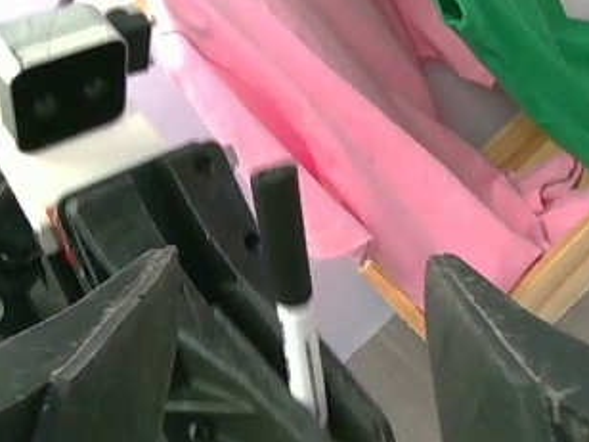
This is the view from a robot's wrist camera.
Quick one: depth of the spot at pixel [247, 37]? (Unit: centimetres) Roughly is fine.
55 cm.
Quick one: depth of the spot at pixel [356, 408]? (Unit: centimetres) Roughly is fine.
22 cm.
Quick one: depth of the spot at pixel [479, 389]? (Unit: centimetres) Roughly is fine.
10 cm.
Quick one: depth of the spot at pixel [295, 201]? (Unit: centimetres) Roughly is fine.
19 cm.
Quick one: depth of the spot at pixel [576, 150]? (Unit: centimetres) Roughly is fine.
66 cm.
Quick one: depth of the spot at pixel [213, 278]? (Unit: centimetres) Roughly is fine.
26 cm.
